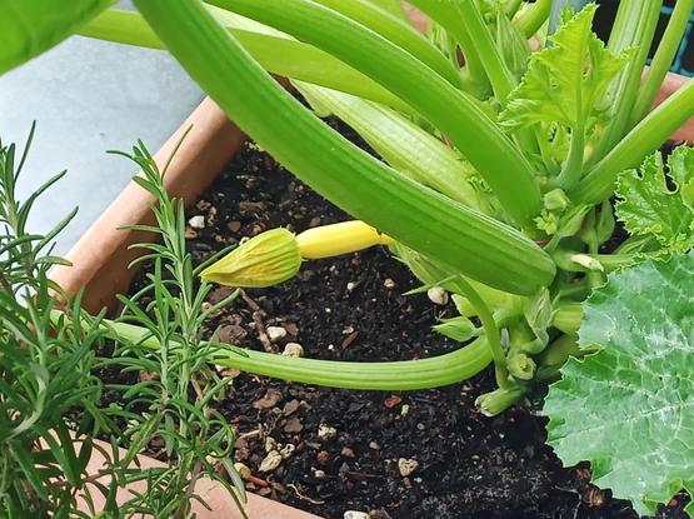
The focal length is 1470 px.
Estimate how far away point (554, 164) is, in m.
0.955
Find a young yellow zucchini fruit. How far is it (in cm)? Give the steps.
Pixel: (290, 253)
Endpoints: (200, 275), (390, 238)
Span in the image = sqrt((390 - 200)**2 + (275 - 238)**2) = 194 px
True span ~ 13.2 cm
Distance from the camera = focal length * true span / span in the image = 1470 * 13.2 / 194 = 100.0 cm
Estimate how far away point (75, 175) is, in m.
1.301
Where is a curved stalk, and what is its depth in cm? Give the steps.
Pixel: (336, 369)
Endpoints: (108, 332), (487, 365)
Span in the image = sqrt((487 - 108)**2 + (365 - 332)**2) = 380 px
True span ~ 24.7 cm
Distance from the camera = focal length * true span / span in the image = 1470 * 24.7 / 380 = 95.5 cm
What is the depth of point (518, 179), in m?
0.909
